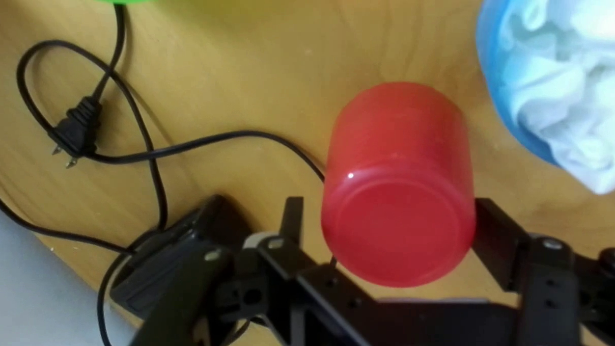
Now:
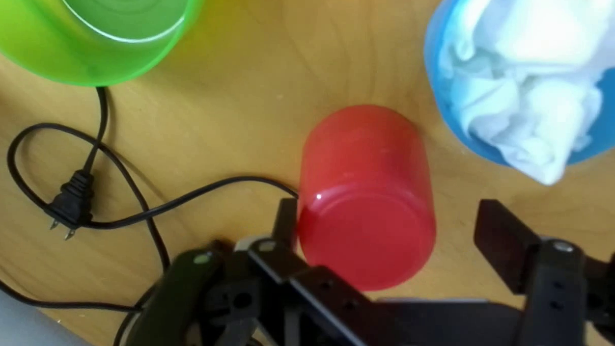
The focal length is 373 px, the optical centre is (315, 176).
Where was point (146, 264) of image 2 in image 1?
[143, 207]
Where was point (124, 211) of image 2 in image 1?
[129, 148]
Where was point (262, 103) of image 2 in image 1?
[288, 56]
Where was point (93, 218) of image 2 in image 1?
[97, 150]
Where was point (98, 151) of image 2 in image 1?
[109, 80]
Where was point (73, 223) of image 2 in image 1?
[75, 152]
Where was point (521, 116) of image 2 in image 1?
[581, 110]
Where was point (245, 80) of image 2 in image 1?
[274, 27]
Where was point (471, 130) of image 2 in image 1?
[520, 117]
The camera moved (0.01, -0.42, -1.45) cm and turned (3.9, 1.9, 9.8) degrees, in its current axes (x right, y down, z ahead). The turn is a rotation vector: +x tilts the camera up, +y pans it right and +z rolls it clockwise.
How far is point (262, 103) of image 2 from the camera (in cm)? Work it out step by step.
Same point in image 1: (288, 56)
Lens distortion: small
With the camera's turn undone = (288, 56) rotated by (-3.9, -1.9, -9.8) degrees = (259, 90)
Disparity in y = 90 − 103 = -13 px
Pixels from centre = 90 − 176 = -86 px
Depth = (focal length × move down − pixels from centre × move ahead) ÷ disparity = (373 × (-0.42) − (-86) × (-1.45)) ÷ (-13) = (-156.66 − 124.7) ÷ (-13) = -281.36 ÷ (-13) = 21.6 cm
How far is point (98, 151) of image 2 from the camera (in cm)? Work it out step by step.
Same point in image 1: (109, 80)
Lens distortion: small
With the camera's turn undone = (109, 80) rotated by (-3.9, -1.9, -9.8) degrees = (84, 142)
Disparity in x = 84 − 98 = -14 px
Pixels from centre = 84 − 315 = -231 px
Depth = (focal length × move right − pixels from centre × move ahead) ÷ disparity = (373 × 0.01 − (-231) × (-1.45)) ÷ (-14) = (3.73 − 334.95) ÷ (-14) = -331.22 ÷ (-14) = 23.7 cm
